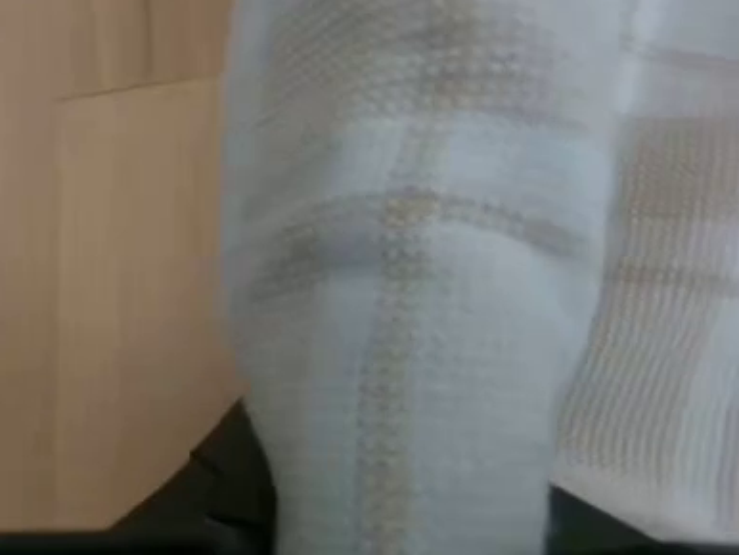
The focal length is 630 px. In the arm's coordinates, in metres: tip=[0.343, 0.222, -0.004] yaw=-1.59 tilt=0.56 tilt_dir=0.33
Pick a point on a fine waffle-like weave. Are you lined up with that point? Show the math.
Fine waffle-like weave: pixel (406, 333)
Where the gripper would land: (341, 403)
Error right in the picture ≈ 0.012 m
Error up in the picture ≈ 0.008 m
Picture right, in the arm's axes = (cos(yaw), sin(yaw)) = (cos(-1.59), sin(-1.59)) = (-0.019, -1.000)
Picture up, in the arm's axes = (-sin(yaw), cos(yaw)) = (1.000, -0.019)
Move = error right × picture right + error up × picture up = 0.012 × (-0.019, -1.000) + 0.008 × (1.000, -0.019) = (0.008, -0.012) m
Target = tip + move = (0.343, 0.222) + (0.008, -0.012) = (0.351, 0.210) m
Distance to move = √(0.008² + (-0.012)²) = 0.014 m
Lined up (within 0.02 m)? 0.014 < 0.02, so yes
